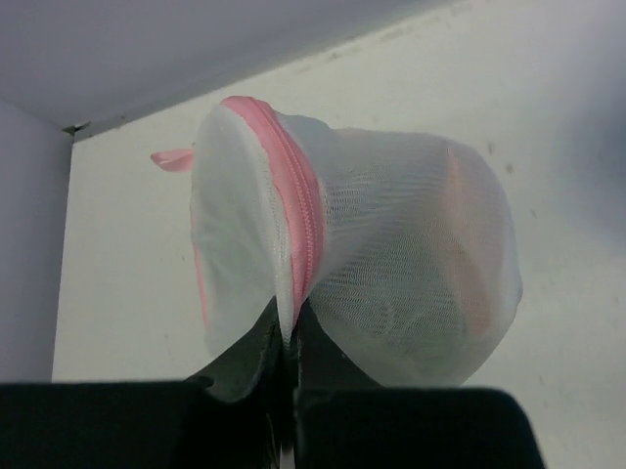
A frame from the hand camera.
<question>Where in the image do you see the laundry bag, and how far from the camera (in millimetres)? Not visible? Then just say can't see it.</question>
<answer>(391, 253), 148 mm</answer>
